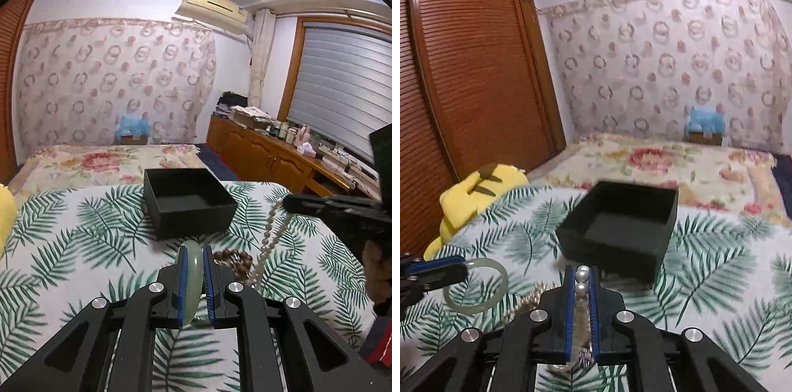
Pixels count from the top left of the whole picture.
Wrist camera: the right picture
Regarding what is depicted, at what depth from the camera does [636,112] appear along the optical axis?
203.2 cm

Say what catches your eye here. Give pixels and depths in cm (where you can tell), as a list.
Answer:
- palm-leaf bedspread (744, 281): 20.9 cm
- pearl necklace (581, 281)

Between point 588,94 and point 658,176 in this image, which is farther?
point 588,94

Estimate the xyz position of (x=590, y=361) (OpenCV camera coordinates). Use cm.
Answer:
(-0.3, 15.8, 17.0)

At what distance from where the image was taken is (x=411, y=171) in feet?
2.175

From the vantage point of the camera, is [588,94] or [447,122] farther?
[588,94]

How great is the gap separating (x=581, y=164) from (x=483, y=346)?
117.8 cm

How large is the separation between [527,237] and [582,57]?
7.010 ft

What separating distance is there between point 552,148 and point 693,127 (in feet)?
4.058

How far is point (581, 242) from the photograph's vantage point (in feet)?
0.830

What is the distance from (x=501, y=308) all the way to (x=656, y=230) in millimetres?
239

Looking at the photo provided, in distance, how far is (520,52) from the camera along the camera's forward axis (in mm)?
1076

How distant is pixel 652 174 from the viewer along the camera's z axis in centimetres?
104.2

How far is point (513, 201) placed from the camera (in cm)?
46.1

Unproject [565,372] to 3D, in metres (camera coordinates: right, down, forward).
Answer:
(-0.027, 0.170, 0.162)

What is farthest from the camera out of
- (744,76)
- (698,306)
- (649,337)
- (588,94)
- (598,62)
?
(588,94)

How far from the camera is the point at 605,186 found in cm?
34.7

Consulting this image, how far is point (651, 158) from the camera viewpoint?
120.7cm
